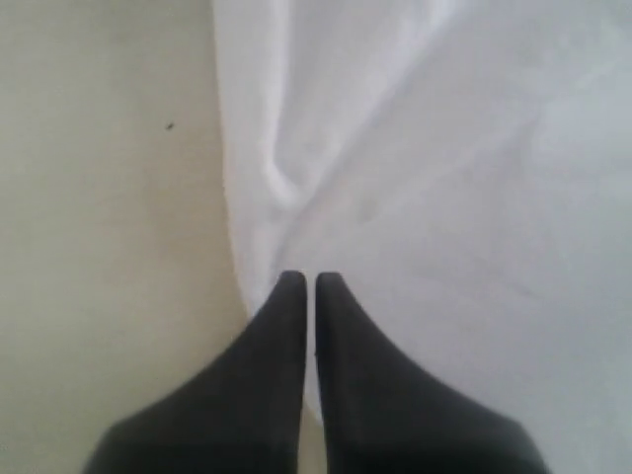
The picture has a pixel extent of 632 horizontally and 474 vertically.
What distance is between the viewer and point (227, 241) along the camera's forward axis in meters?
0.14

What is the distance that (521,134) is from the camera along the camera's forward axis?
0.505 feet

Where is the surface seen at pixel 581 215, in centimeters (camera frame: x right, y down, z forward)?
(8.6, 0.0, 15.8)

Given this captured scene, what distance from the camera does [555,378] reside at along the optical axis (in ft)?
0.54

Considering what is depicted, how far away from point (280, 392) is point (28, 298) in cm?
10.0

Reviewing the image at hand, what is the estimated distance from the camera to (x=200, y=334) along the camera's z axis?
0.14 m

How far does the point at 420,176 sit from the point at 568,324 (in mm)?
72

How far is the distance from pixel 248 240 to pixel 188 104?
0.137ft

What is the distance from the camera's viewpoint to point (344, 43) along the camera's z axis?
0.14m

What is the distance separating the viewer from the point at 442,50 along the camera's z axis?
14.6 centimetres

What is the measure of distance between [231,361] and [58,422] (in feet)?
0.31

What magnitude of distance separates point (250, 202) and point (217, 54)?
0.04 m

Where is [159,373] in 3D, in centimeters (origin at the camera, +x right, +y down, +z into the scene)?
(-4.5, 4.7, 14.4)

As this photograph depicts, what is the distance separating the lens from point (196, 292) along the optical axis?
14.2 centimetres

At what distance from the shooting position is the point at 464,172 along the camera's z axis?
153 mm

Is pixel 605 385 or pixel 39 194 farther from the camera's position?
pixel 605 385

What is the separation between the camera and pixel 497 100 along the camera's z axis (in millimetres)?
151

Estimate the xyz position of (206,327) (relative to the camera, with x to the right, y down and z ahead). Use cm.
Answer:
(-3.2, 3.3, 14.4)

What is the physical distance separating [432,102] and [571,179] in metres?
0.05
